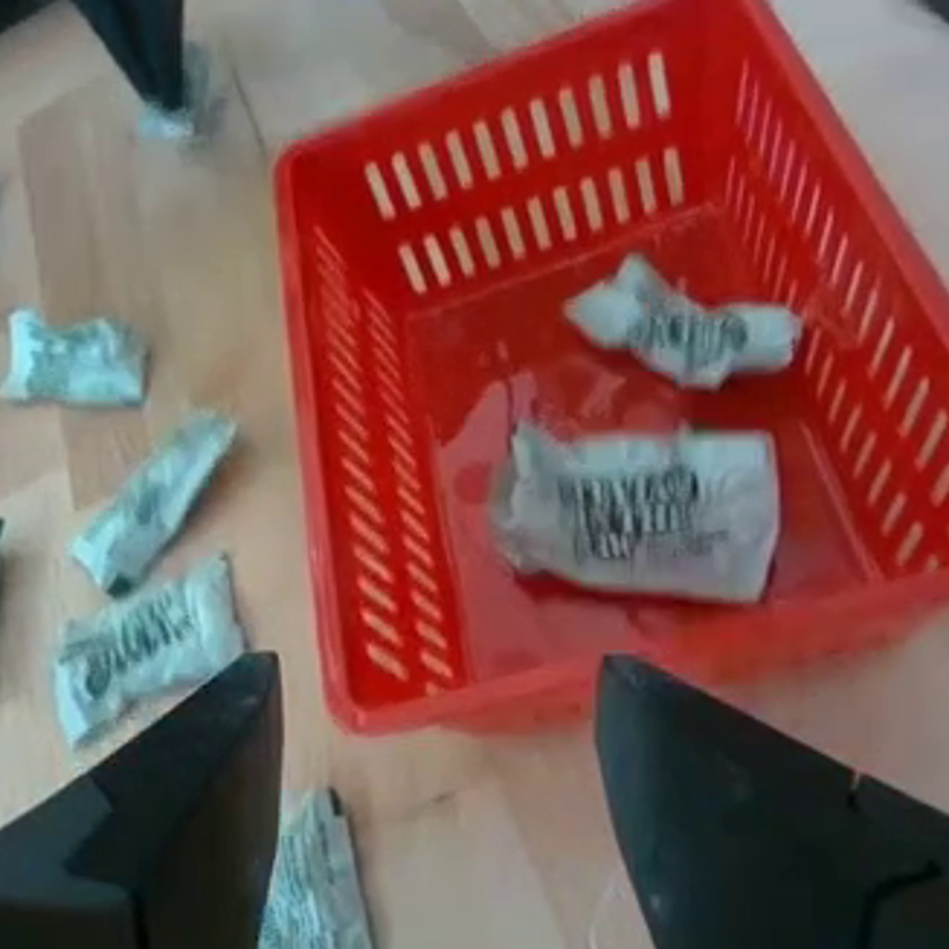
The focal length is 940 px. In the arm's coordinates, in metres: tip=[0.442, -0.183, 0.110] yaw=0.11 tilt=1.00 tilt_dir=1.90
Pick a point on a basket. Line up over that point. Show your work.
Basket: pixel (648, 140)
Going straight down, the gripper lands at: (566, 893)
Gap right in the picture ≈ 0.048 m
Gap up in the picture ≈ 0.162 m
Picture right, in the arm's axes = (cos(yaw), sin(yaw)) = (cos(0.11), sin(0.11)) = (0.994, 0.110)
Picture up, in the arm's axes = (-sin(yaw), cos(yaw)) = (-0.110, 0.994)
Move = gap right × picture right + gap up × picture up = 0.048 × (0.994, 0.110) + 0.162 × (-0.110, 0.994) = (0.030, 0.166) m
New position = tip + move = (0.442, -0.183) + (0.030, 0.166) = (0.472, -0.017) m
Length of the move = √(0.030² + 0.166²) = 0.169 m
Already lined up (within 0.02 m)? 0.169 ≥ 0.02, so no
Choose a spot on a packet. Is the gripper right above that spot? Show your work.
Packet: pixel (628, 512)
Going straight down, the gripper lands at: (566, 893)
Gap right in the picture ≈ 0.025 m
Gap up in the picture ≈ 0.070 m
Picture right, in the arm's axes = (cos(yaw), sin(yaw)) = (cos(0.11), sin(0.11)) = (0.994, 0.110)
Picture up, in the arm's axes = (-sin(yaw), cos(yaw)) = (-0.110, 0.994)
Move = gap right × picture right + gap up × picture up = 0.025 × (0.994, 0.110) + 0.070 × (-0.110, 0.994) = (0.017, 0.072) m
New position = tip + move = (0.442, -0.183) + (0.017, 0.072) = (0.459, -0.111) m
Length of the move = √(0.017² + 0.072²) = 0.074 m
Lined up (within 0.02 m)? 0.074 ≥ 0.02, so no
